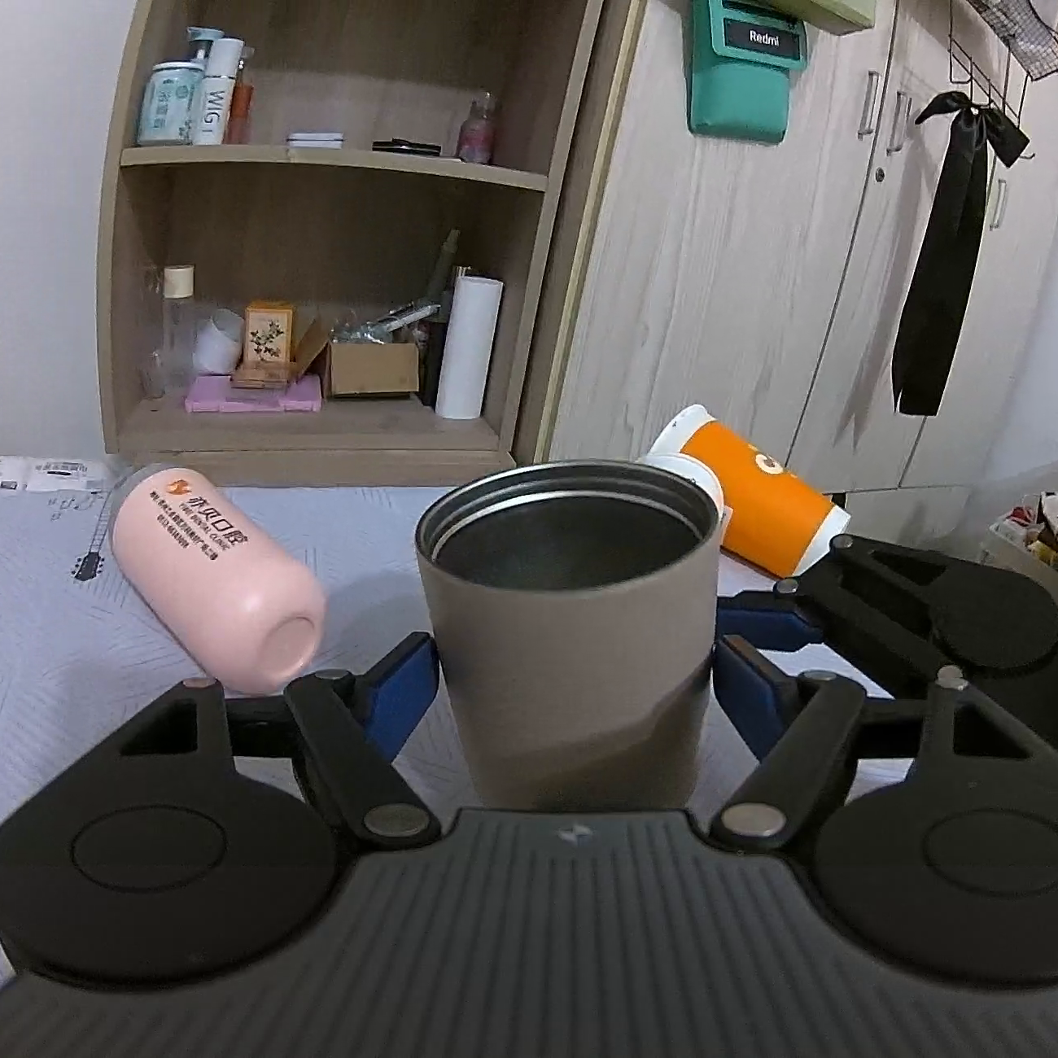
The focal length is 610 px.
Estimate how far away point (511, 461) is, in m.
0.728
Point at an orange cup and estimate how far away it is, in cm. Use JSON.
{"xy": [750, 496], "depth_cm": 38.6}
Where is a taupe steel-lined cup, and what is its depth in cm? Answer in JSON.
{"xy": [567, 636], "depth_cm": 11.0}
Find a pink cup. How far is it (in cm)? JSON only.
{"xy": [216, 574], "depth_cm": 19.6}
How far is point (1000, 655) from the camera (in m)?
0.127
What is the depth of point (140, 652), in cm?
21.4
